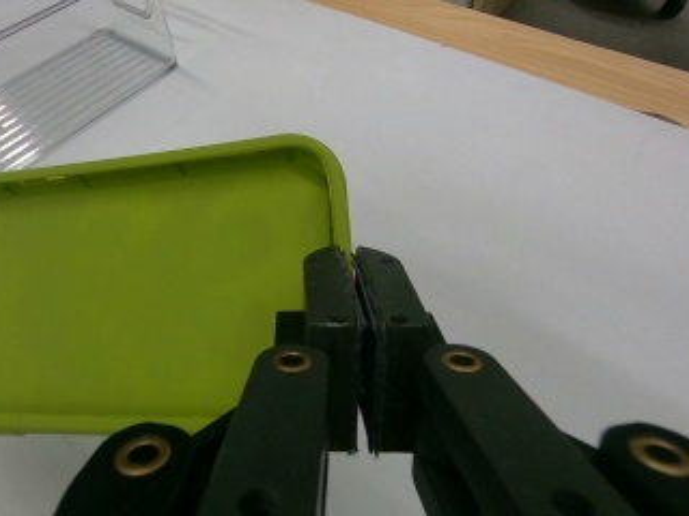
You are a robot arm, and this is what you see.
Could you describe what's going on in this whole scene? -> A black gripper with brass-coloured rings at its joints reaches over a white surface, its jaws together at the edge of a green, shallow, tray-like object. A clear plastic container with a ridged side sits at the upper left. A strip of light wood runs along the far edge, with a dark floor beyond it.
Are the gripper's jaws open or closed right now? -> Closed, or very nearly so
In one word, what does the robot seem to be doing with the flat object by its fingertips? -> Grasping
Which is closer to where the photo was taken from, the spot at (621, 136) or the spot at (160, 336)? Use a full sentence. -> In the depth comparison of the spot at (621, 136) and the spot at (160, 336), the closer one is the spot at (160, 336).
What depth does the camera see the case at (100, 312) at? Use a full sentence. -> The case at (100, 312) sits 11.1 cm from the camera.
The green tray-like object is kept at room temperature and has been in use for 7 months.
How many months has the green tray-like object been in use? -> It has been in use for 7 months.
